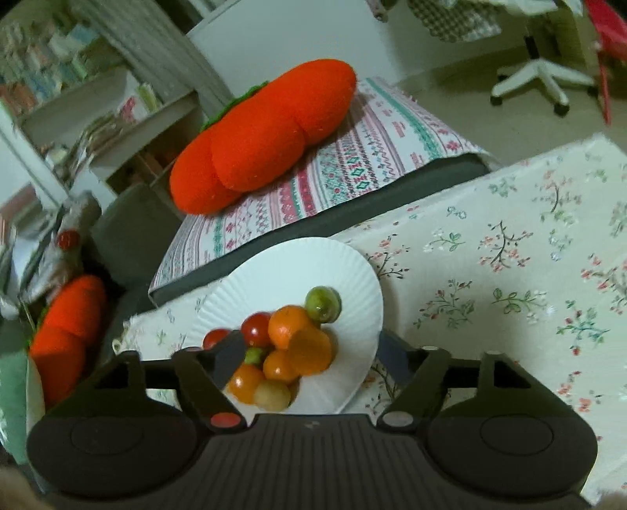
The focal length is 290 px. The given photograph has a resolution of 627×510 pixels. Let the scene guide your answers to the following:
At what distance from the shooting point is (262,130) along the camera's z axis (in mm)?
318

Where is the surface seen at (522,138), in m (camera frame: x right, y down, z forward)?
(0.731, -0.442, 0.740)

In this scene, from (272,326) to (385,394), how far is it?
0.351 ft

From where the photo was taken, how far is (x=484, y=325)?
184mm

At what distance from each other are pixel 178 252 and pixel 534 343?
1.579 ft

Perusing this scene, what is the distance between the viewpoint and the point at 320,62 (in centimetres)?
37.2

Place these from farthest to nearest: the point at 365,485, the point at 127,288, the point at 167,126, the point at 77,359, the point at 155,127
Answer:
the point at 167,126, the point at 155,127, the point at 127,288, the point at 77,359, the point at 365,485

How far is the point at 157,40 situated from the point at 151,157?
75.6 cm

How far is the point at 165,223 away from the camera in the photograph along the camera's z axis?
61.1 cm

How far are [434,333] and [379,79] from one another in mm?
675

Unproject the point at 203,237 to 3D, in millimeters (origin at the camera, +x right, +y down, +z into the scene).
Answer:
(-167, -44, 429)

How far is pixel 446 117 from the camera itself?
107.6cm

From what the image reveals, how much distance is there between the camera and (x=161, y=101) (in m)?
1.516

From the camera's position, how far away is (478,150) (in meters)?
0.268

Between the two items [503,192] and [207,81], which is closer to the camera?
[503,192]

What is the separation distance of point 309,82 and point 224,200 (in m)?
0.202

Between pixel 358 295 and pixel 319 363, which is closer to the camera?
pixel 319 363

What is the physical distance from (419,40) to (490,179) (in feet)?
5.125

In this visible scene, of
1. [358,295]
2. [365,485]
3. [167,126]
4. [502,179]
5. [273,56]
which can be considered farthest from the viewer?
[273,56]

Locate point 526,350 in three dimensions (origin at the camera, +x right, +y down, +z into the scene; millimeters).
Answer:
(146, 57, 152)

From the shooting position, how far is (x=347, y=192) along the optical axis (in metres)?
0.331

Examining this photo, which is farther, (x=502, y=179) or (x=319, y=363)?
(x=502, y=179)

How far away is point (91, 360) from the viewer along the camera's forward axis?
41.2cm
